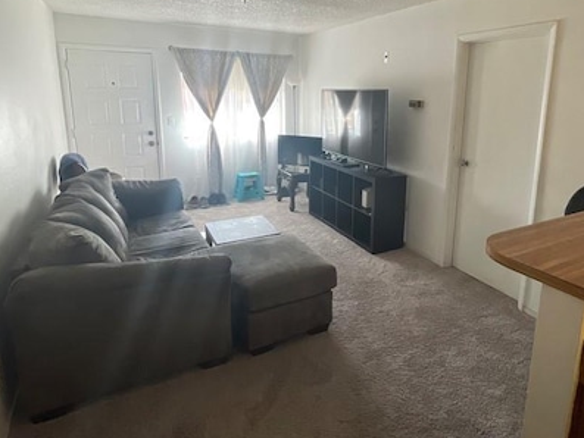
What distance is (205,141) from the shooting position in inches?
219

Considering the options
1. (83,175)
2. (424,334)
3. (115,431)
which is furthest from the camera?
(83,175)

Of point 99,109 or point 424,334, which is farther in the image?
point 99,109

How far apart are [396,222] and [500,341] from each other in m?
1.58

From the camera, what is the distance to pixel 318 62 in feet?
16.8

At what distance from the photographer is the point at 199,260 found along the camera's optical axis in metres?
2.20

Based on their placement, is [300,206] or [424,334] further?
[300,206]

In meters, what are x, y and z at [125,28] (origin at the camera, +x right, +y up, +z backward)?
(-1.97, 2.34, -4.78)

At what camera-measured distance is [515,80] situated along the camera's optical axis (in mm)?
2529

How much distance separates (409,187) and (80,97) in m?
3.98

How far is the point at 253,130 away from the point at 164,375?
13.2 feet

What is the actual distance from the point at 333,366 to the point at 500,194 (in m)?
1.79

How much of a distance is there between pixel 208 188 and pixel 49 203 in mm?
2301

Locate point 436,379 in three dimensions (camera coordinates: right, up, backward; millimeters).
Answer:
(813, -873, -2191)

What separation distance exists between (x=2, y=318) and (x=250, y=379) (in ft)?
4.01

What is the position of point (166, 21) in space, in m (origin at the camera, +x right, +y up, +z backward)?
(-1.50, 2.44, -4.73)

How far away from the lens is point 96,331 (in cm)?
209

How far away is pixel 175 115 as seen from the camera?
5.28 metres

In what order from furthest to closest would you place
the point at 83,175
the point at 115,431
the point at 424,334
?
the point at 83,175 > the point at 424,334 > the point at 115,431

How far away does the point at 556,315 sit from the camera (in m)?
0.98

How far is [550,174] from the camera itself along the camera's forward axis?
2.34 m

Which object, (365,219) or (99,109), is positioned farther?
(99,109)

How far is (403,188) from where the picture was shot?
147 inches
